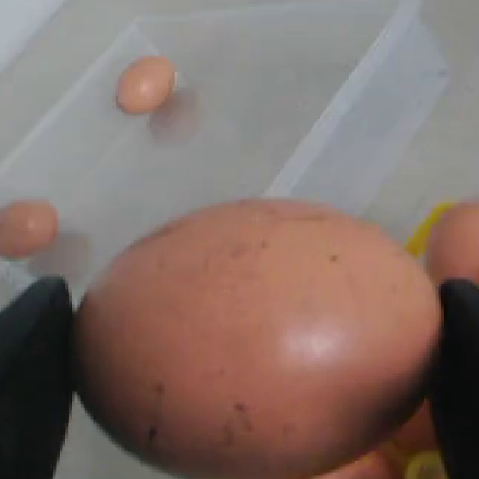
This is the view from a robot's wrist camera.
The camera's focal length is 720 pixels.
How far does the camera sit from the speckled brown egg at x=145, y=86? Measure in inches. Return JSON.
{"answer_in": 23}

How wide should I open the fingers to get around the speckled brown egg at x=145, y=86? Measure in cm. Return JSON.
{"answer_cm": 4}

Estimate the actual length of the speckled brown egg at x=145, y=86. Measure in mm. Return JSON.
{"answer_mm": 58}

